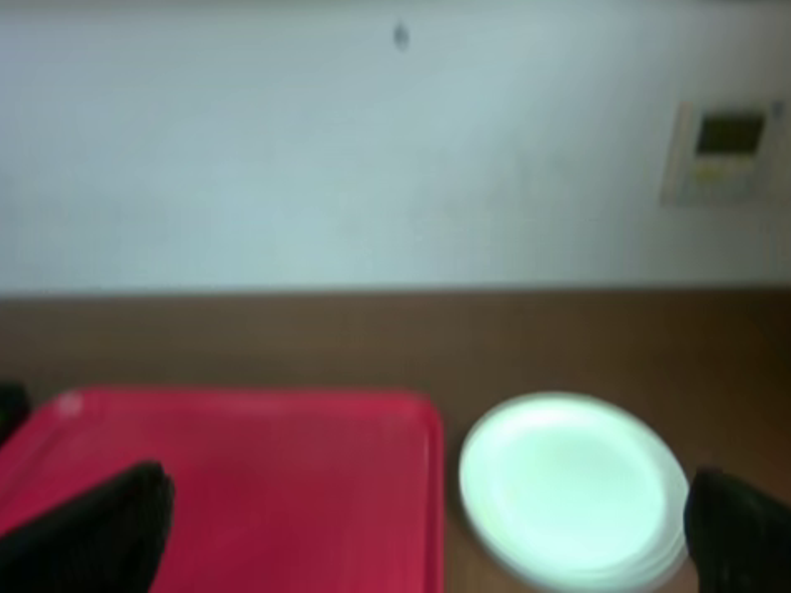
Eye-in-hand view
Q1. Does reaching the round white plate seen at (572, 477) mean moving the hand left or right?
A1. right

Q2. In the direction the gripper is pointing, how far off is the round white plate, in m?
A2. roughly 0.293 m

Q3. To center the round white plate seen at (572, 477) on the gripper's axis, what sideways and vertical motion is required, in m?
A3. right 0.128 m; down 0.275 m

